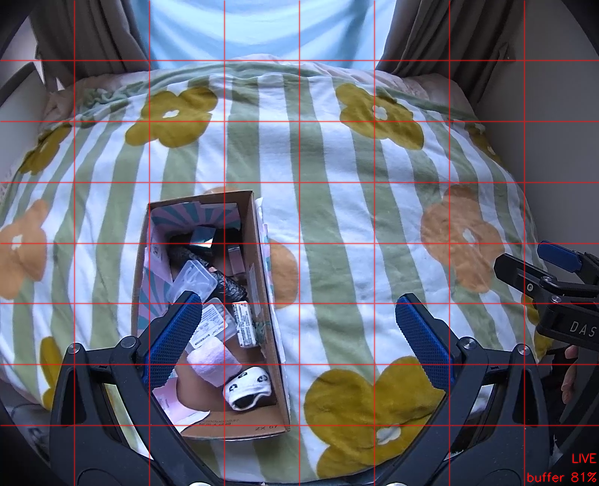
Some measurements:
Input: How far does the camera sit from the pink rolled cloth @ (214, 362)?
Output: I'd estimate 22.3 centimetres.
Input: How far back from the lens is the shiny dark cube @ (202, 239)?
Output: I'd estimate 33.8 centimetres.
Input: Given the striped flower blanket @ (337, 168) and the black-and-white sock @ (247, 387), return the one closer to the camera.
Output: The black-and-white sock is nearer.
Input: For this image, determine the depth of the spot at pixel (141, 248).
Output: It's about 25.4 centimetres away.
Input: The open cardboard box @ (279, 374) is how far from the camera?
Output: Its depth is about 20.5 centimetres.
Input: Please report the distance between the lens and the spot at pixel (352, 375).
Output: I'd say 28.6 centimetres.
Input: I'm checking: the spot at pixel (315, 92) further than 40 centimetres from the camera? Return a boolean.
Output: True
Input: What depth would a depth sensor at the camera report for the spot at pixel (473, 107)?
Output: The depth is 77.3 centimetres.
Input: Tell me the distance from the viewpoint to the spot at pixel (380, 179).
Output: That's 47.2 centimetres.
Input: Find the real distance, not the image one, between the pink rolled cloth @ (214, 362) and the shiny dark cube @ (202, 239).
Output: My estimate is 18.8 centimetres.
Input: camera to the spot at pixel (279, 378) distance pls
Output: The depth is 20.3 centimetres.
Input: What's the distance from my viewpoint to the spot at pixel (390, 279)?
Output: 38.8 centimetres.
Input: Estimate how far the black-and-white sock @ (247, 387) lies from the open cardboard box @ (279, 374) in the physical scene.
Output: About 7.1 centimetres.
